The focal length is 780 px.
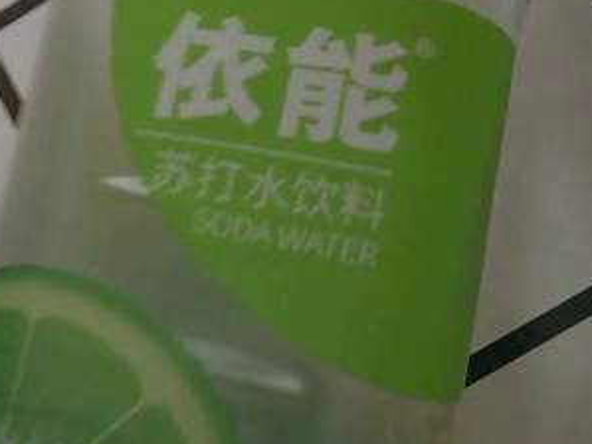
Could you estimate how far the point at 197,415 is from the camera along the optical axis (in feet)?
0.244

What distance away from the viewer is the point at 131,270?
0.254 ft

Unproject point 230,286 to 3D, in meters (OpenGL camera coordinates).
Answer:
(-0.007, -0.006, -0.077)

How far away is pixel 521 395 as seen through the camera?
129 mm

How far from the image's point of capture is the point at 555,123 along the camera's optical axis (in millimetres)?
138

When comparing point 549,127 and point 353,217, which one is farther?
point 549,127

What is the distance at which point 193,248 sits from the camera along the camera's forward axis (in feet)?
0.254

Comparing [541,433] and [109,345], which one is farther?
[541,433]

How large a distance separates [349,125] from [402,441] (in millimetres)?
32

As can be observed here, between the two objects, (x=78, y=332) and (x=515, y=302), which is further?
(x=515, y=302)

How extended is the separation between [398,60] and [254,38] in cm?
1.5

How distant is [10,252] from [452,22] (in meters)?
0.053

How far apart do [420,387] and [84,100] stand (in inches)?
1.81

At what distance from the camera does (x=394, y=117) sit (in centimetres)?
8.1

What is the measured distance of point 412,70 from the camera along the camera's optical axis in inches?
3.23

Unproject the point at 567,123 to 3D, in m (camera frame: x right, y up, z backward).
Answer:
(0.044, 0.016, -0.138)

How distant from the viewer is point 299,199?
79 mm

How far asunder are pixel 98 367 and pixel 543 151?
0.294 ft

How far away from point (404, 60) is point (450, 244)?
0.020 meters

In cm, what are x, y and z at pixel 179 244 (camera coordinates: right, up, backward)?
(-1.2, -0.2, -7.8)

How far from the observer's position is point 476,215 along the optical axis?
0.289 feet
